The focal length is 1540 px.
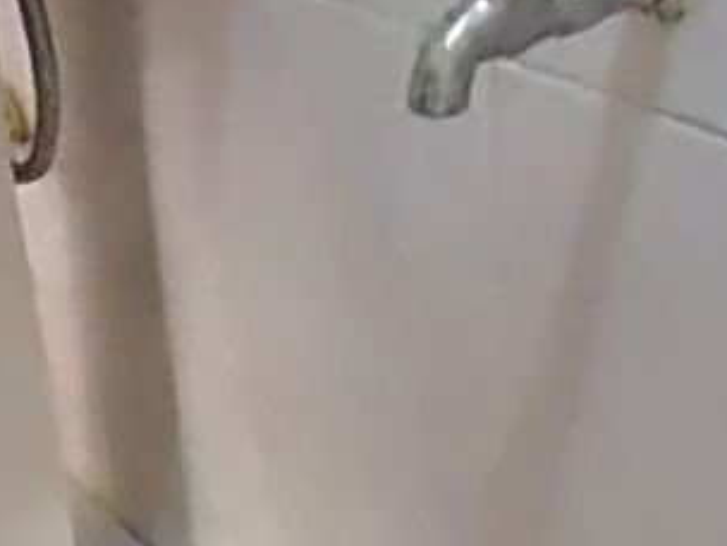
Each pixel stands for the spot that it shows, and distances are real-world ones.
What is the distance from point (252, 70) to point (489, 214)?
170mm

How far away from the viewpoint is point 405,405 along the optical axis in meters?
0.775

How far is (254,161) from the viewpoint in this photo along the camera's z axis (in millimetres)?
813

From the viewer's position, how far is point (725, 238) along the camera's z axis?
57.8cm

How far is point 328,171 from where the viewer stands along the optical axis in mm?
766

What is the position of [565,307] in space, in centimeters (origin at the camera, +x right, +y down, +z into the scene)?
(8.7, 1.5, 66.9)

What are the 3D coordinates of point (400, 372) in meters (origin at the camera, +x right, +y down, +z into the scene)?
(0.018, 0.049, 0.770)

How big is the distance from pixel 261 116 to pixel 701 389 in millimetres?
286

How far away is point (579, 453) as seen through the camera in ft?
2.270

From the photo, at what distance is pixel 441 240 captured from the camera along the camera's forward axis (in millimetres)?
717

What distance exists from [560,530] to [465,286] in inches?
4.71

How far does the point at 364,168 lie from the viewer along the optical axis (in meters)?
0.743

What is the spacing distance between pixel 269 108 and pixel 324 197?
5.6cm

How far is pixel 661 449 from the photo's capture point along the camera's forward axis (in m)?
0.654

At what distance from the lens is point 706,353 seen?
612 mm

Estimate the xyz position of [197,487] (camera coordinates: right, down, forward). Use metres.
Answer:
(-0.105, 0.134, 0.994)

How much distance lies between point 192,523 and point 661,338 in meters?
0.473

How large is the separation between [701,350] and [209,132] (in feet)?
1.090
